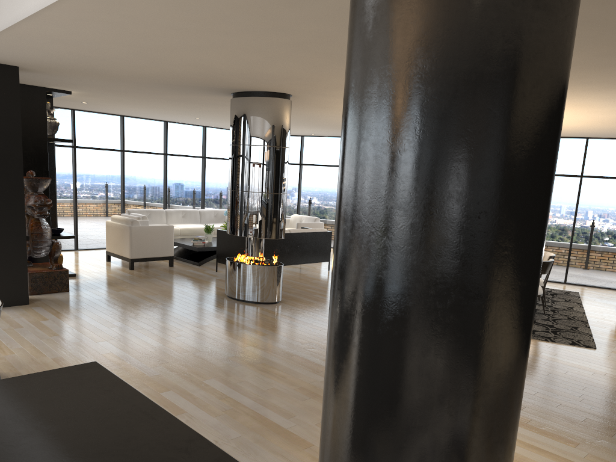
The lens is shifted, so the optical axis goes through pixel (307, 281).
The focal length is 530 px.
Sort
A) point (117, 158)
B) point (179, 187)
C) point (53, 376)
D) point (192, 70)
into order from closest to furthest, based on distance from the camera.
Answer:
point (53, 376), point (192, 70), point (117, 158), point (179, 187)

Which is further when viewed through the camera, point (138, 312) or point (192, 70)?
point (138, 312)

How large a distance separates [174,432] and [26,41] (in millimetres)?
4682

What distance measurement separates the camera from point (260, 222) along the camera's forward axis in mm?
6941

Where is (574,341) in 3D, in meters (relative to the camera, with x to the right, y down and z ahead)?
(3.12, 0.70, 6.20)

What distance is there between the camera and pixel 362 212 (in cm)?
210

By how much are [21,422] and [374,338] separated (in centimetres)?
128

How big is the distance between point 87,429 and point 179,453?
26 cm

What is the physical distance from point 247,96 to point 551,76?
17.4 feet

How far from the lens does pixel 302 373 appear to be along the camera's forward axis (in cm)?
474

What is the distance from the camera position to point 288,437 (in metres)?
3.56

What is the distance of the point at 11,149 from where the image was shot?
602 cm

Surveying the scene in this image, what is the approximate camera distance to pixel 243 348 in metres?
5.33

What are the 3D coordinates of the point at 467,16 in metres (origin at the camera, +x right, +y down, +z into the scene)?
(0.56, -0.93, 1.85)

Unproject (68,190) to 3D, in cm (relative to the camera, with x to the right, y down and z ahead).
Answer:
(-470, -180, 1044)

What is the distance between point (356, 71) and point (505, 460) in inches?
68.3

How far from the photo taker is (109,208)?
11062 mm

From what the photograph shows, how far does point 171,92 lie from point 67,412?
661cm

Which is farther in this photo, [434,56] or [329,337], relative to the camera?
[329,337]

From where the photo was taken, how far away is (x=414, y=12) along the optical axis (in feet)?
6.20

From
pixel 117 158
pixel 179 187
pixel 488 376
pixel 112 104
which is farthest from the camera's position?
pixel 179 187

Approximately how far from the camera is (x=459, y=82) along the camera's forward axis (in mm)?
1897

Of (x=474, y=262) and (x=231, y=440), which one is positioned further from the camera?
(x=231, y=440)
